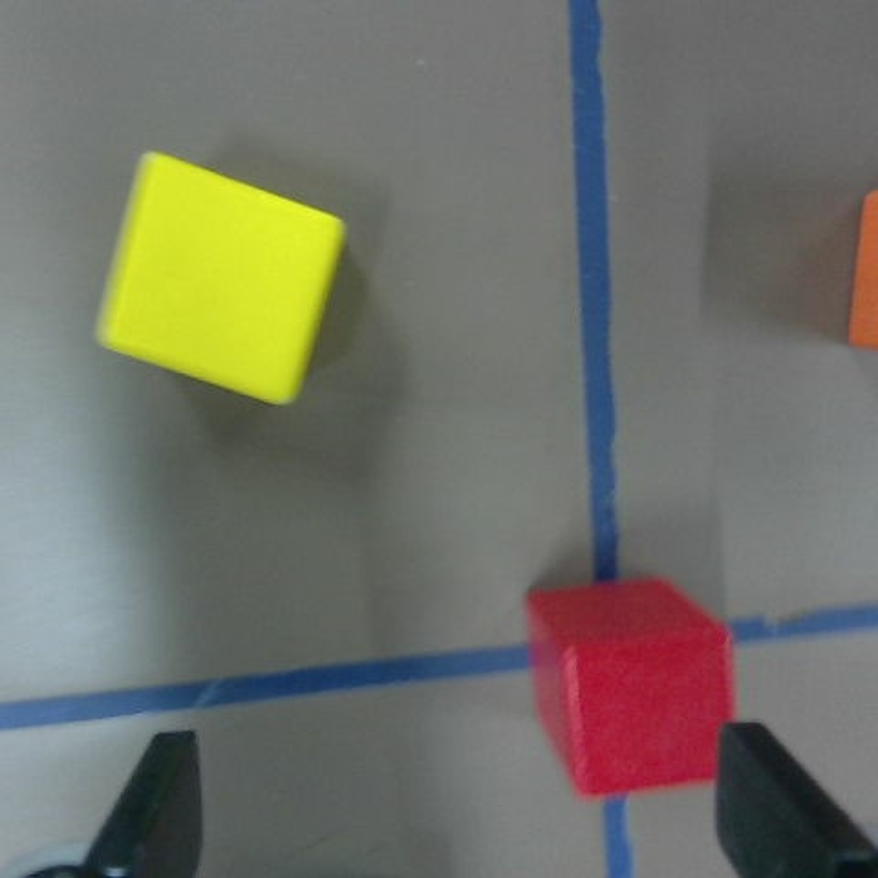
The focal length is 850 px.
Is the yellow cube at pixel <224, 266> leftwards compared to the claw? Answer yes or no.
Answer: yes
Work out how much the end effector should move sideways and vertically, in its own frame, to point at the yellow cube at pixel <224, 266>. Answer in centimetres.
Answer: 4.9 cm left, 9.3 cm up
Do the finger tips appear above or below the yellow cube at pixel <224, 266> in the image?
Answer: below
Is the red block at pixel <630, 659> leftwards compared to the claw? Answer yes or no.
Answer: no
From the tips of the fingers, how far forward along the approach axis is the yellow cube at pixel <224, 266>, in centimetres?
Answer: 4.0 cm
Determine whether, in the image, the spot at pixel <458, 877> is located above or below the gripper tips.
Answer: below
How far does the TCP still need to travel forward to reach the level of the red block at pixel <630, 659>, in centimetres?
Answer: 5.6 cm
